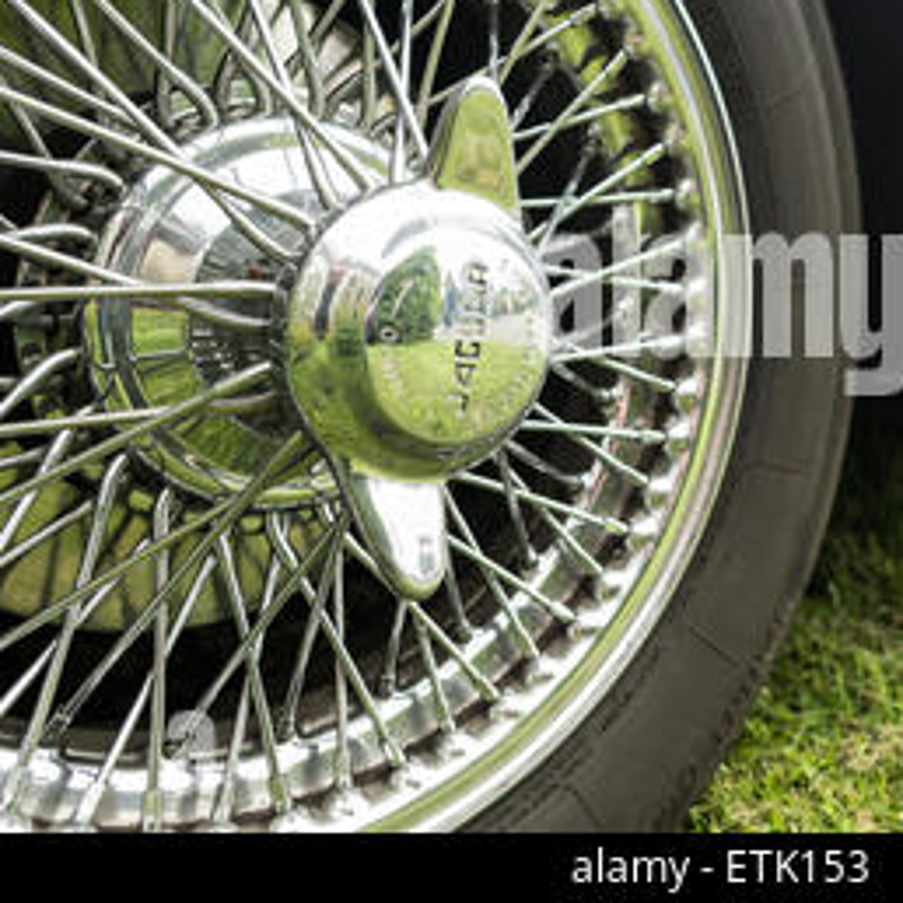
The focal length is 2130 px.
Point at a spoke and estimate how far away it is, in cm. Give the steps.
Position in the image: (68, 628)
Opposite edges: (8, 806), (124, 456)
Size in pixels = sqrt((124 - 8)^2 + (806 - 456)^2) = 369 px
Actual size: about 12.7 cm
Depth = focal length * actual size / size in pixels = 2130 * 12.7 / 369 = 73.3 cm
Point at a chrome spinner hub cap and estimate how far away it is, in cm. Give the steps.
Position in the image: (418, 334)
Opposite edges: (390, 477), (449, 194)
Size in pixels = sqrt((449 - 390)^2 + (477 - 194)^2) = 289 px
Actual size: about 9.7 cm
Depth = focal length * actual size / size in pixels = 2130 * 9.7 / 289 = 71.5 cm
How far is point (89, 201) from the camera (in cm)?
75.5
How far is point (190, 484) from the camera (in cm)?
76.5
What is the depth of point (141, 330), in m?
0.74
